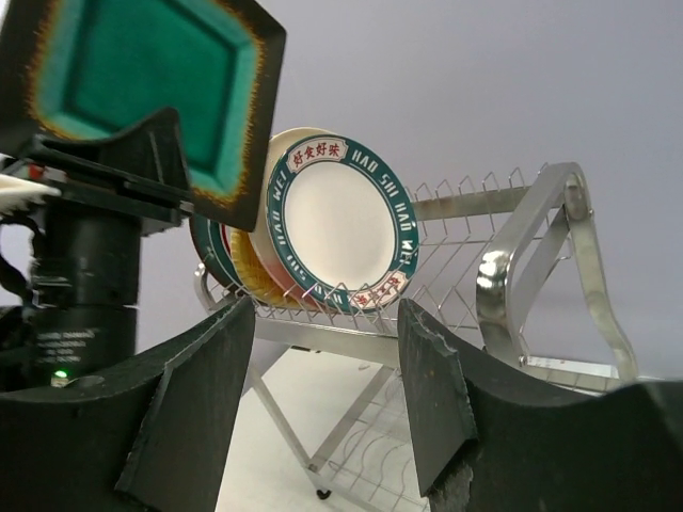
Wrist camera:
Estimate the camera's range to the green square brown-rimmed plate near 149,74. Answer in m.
0.311 m
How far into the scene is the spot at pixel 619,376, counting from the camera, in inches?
20.2 in
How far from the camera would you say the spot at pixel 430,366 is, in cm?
9.6 cm
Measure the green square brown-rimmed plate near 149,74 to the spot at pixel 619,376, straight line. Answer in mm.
600 mm
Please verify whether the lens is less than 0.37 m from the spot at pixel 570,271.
no
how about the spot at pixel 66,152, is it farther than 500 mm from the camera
no
